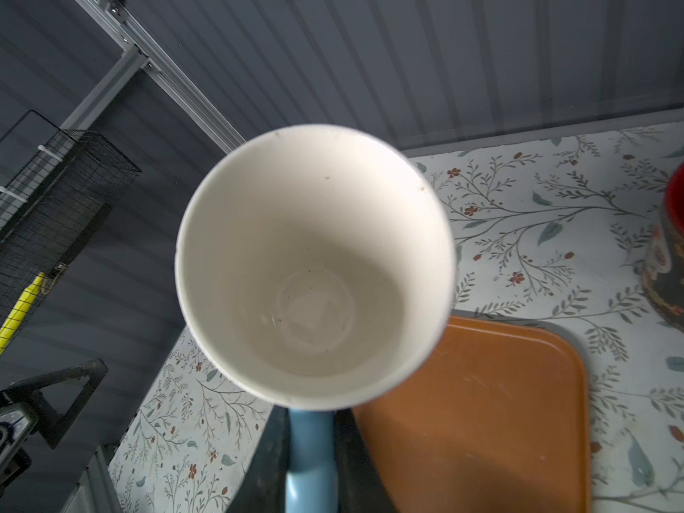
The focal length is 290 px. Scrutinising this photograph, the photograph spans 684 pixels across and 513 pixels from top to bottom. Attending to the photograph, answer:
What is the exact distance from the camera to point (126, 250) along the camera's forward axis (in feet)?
1.941

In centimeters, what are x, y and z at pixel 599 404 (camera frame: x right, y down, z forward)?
(20.9, 11.3, 26.2)

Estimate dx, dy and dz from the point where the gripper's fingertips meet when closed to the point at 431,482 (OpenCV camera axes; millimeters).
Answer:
(93, 151, 190)

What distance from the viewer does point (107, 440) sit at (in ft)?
1.997

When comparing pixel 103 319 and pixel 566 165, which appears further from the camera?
pixel 103 319

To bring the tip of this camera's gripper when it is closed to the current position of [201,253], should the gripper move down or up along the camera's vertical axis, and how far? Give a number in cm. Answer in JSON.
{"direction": "up", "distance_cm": 4.9}

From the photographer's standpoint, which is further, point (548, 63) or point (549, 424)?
point (548, 63)

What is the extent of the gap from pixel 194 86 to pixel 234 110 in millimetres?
102

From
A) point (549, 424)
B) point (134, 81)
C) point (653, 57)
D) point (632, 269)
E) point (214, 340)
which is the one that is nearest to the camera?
point (214, 340)

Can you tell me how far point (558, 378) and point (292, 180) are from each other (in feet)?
0.999

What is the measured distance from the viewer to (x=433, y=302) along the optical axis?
72 mm

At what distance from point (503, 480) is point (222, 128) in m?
0.801

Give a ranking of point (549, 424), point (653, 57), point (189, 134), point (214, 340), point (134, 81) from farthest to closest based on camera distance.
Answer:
point (189, 134), point (134, 81), point (653, 57), point (549, 424), point (214, 340)

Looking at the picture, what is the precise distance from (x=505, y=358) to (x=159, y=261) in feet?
2.281

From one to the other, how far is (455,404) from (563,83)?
0.379 metres

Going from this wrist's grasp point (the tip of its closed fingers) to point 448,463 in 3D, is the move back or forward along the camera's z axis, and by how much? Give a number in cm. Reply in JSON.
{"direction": "forward", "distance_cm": 19.1}

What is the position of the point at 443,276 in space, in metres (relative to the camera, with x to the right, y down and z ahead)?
(0.023, 0.004, 0.070)

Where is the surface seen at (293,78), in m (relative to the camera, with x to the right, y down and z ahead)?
(-0.091, -0.307, 0.516)

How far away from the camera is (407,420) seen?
1.048 ft

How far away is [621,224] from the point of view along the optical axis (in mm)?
315

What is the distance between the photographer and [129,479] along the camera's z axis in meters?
0.492

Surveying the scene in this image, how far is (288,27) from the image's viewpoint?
43.6 cm

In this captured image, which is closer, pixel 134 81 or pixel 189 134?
pixel 134 81

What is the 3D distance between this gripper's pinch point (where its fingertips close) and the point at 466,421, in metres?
0.258

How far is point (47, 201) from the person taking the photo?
18.51 inches

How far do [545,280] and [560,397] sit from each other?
107mm

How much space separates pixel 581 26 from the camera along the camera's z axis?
1.068 feet
